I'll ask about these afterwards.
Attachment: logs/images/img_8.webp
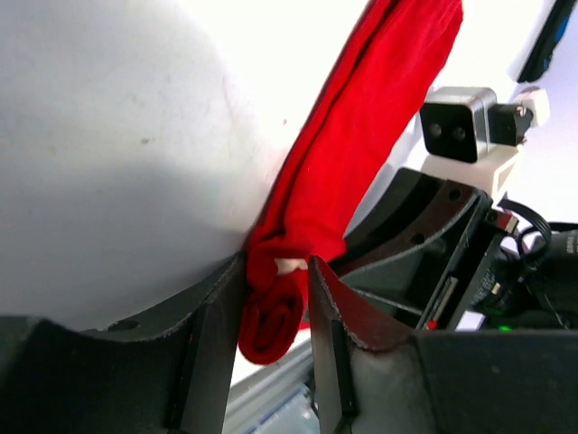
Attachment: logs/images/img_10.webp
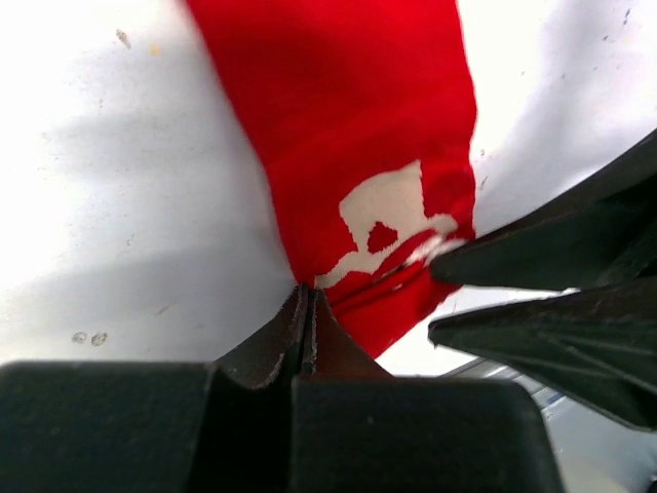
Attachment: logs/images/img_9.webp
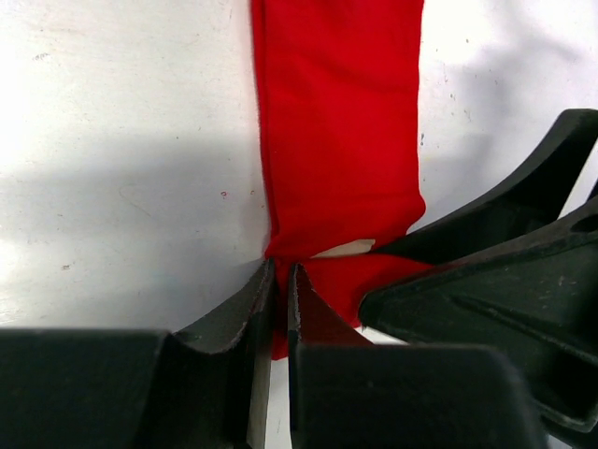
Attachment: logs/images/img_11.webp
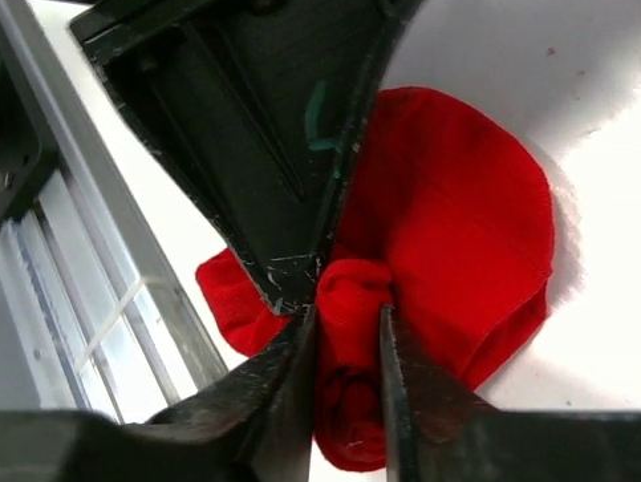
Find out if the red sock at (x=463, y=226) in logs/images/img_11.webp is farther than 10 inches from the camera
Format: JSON {"estimate": false}
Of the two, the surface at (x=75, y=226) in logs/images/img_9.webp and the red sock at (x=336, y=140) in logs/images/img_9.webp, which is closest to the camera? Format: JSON {"estimate": "surface at (x=75, y=226) in logs/images/img_9.webp"}
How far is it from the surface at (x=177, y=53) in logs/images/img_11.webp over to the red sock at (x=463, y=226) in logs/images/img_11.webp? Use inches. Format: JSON {"estimate_in": 3.3}
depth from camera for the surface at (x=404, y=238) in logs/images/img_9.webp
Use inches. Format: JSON {"estimate_in": 7.0}
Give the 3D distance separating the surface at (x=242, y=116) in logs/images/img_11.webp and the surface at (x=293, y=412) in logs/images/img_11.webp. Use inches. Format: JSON {"estimate_in": 2.7}
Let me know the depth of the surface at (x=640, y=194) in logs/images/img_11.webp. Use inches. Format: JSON {"estimate_in": 5.1}
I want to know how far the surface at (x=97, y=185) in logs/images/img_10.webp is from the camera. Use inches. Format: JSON {"estimate_in": 4.2}
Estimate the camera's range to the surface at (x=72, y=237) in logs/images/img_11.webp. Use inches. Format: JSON {"estimate_in": 11.0}
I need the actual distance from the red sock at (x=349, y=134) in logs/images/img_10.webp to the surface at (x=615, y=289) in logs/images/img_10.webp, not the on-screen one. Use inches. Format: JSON {"estimate_in": 3.7}
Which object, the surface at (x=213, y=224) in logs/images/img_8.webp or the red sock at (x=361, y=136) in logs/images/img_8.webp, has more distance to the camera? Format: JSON {"estimate": "red sock at (x=361, y=136) in logs/images/img_8.webp"}
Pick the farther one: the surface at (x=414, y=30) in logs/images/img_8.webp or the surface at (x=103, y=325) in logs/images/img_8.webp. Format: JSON {"estimate": "surface at (x=414, y=30) in logs/images/img_8.webp"}
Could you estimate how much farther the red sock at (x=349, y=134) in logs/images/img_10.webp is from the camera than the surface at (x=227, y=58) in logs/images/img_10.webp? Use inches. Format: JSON {"estimate_in": 1.1}
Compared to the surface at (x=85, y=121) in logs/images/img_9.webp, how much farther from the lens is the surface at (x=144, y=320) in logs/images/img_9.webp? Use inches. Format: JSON {"estimate_in": 0.9}
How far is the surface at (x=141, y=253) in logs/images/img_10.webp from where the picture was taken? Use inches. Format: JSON {"estimate_in": 4.7}
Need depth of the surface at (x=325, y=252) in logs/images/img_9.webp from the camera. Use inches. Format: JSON {"estimate_in": 6.4}
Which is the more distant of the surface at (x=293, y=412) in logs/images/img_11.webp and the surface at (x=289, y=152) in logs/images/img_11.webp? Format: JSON {"estimate": "surface at (x=289, y=152) in logs/images/img_11.webp"}
